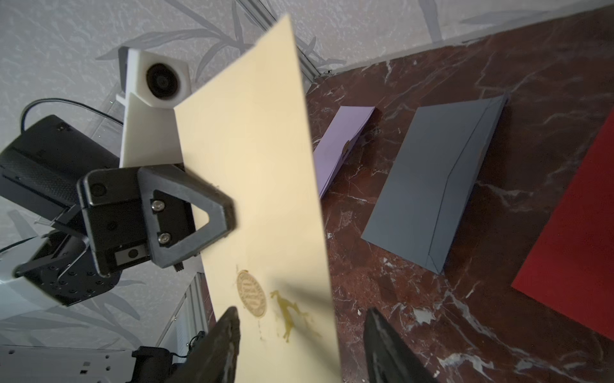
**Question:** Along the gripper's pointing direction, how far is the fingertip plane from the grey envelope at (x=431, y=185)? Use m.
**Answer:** 0.197 m ahead.

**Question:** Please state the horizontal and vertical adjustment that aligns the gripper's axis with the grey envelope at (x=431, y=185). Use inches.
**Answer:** To line the gripper up with the grey envelope at (x=431, y=185) in its own frame, it should move 6.8 in right and 1.2 in down.

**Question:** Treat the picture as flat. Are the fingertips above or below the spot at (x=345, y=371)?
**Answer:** In the picture, the fingertips are above the spot at (x=345, y=371).

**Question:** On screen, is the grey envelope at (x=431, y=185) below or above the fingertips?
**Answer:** The grey envelope at (x=431, y=185) appears above the fingertips in the 2D image.

